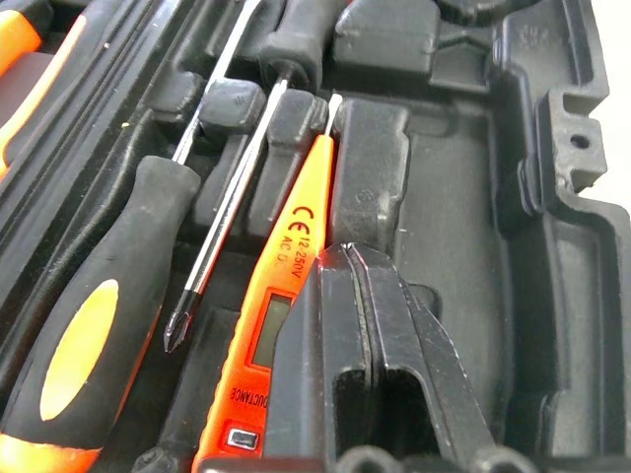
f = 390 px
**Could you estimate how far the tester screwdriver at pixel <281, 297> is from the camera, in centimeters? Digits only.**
9.4

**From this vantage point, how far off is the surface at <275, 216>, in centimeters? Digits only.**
10.9

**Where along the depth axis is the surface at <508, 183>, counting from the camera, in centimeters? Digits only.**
11.4

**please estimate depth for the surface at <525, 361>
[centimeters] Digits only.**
9.5

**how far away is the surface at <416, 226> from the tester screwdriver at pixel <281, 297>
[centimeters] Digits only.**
5.0

